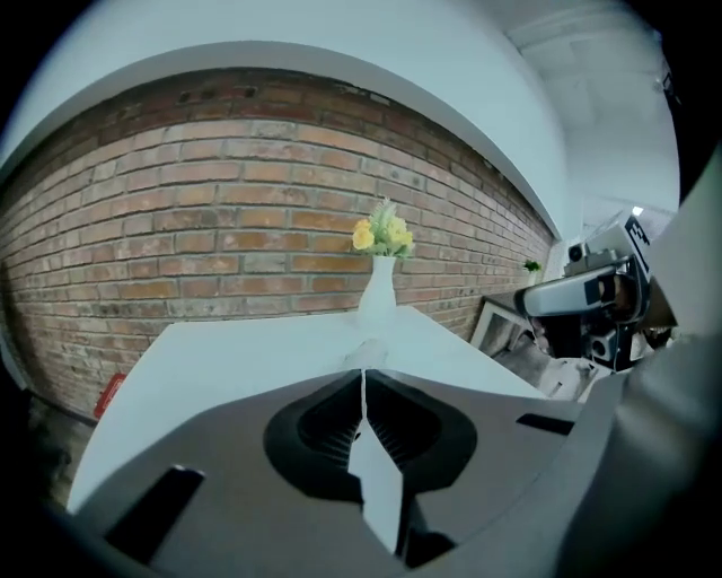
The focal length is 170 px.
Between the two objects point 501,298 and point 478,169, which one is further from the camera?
point 501,298

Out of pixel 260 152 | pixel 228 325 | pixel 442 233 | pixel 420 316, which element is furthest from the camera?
pixel 442 233

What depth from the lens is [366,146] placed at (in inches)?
15.87

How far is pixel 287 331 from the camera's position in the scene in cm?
40.3

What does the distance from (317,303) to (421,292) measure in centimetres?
40.3

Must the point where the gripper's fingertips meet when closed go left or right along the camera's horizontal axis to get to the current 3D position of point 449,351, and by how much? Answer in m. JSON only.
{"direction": "right", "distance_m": 0.208}

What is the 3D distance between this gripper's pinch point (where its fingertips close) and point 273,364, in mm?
276

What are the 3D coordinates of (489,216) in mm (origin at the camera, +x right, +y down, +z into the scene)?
(647, -363, 710)

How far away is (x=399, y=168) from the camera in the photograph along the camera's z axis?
0.463m

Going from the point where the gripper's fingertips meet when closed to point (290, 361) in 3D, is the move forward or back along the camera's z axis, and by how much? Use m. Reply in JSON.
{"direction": "forward", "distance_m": 0.199}

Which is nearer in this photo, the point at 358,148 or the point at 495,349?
the point at 358,148

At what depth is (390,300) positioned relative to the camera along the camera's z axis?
43.1 centimetres

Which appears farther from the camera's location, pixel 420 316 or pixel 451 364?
pixel 420 316

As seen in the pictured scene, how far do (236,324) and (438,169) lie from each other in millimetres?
816

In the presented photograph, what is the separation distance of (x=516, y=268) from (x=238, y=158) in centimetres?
164.8

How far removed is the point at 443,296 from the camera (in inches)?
28.49

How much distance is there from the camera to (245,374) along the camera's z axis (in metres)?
0.256

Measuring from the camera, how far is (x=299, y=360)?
1.037 ft

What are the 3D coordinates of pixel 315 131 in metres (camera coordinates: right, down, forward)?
(-0.120, -0.405, 0.342)

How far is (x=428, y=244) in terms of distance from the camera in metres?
0.596

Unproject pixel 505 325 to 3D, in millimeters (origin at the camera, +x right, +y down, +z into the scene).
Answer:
(1340, 354, 1285)

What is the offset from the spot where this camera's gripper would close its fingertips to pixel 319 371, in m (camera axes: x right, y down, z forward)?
(-0.086, 0.105, 0.186)

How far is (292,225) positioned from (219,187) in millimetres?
207

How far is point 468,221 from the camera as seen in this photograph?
65.6 centimetres

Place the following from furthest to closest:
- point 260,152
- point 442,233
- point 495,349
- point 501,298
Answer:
1. point 495,349
2. point 501,298
3. point 442,233
4. point 260,152

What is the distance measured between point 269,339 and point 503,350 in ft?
7.136

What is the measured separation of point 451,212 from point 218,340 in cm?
85.8
